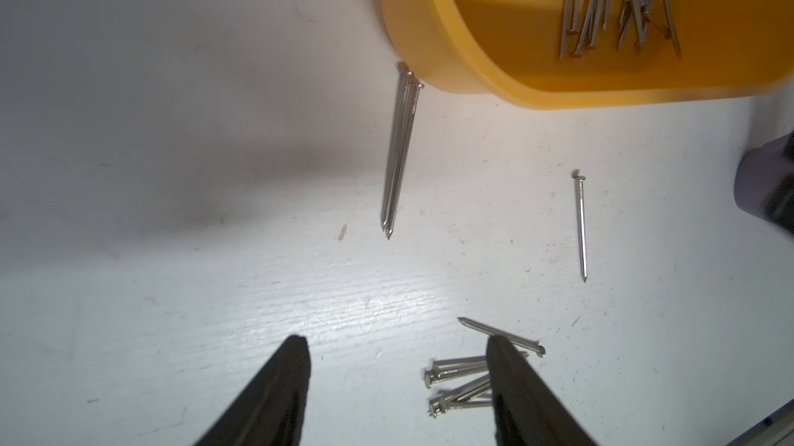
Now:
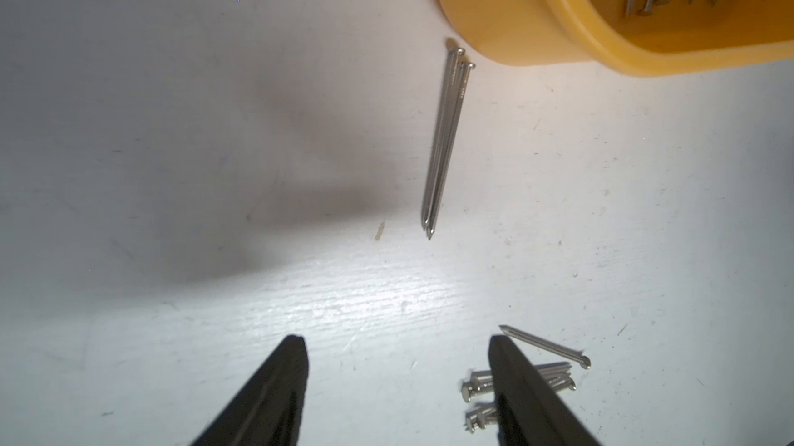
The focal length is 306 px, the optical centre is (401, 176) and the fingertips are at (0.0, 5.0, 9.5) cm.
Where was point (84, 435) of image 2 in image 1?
[72, 421]
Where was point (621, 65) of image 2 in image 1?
[522, 102]
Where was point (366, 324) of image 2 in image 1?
[332, 317]
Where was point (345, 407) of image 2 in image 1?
[314, 395]
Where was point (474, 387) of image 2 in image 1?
[435, 375]
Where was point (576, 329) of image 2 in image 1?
[531, 320]
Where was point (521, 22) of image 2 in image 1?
[446, 63]
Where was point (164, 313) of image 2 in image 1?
[145, 308]
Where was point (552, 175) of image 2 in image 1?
[501, 181]
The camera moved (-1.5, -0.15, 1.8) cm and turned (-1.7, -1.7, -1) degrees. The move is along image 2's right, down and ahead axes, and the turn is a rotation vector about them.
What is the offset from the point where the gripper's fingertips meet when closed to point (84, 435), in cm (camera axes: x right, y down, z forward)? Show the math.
In image 1: (72, 421)
Lens distortion: small
With the camera's turn undone = (72, 421) rotated by (1.7, 1.7, 1) degrees = (94, 394)
Parallax in y = 394 - 435 = -41 px
Pixels from centre = 394 - 176 = 218 px
Depth = (focal length · move down - pixels from centre · move ahead) / parallax = (306 · (-0.15) - 218 · 1.8) / (-41) = (-45.9 - 392.4) / (-41) = -438.3 / (-41) = 10.7 cm
Right of the camera ≈ -11.1 cm
Down from the camera ≈ 8.5 cm
From the fingertips = (right, down, depth) - fingertips = (-11.1, 8.5, 10.7) - (0.0, 5.0, 9.5) = (-11.1, 3.5, 1.2) cm
Would the fingertips close on that exact spot? no
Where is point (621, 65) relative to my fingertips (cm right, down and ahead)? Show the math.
In image 1: (522, 102)
Lens distortion: small
With the camera's turn undone = (522, 102) rotated by (1.7, 1.7, 1) degrees = (535, 94)
Parallax in x = 535 - 621 = -86 px
Pixels from centre = 535 - 401 = 134 px
Depth = (focal length · move right - pixels from centre · move ahead) / parallax = (306 · (-1.5) - 134 · 1.8) / (-86) = (-459 - 241.2) / (-86) = -700.2 / (-86) = 8.1 cm
Right of the camera ≈ 5.9 cm
Down from the camera ≈ -2.8 cm
From the fingertips = (right, down, depth) - fingertips = (5.9, -2.8, 8.1) - (0.0, 5.0, 9.5) = (5.9, -7.8, -1.4) cm
Would the fingertips close on that exact spot? no
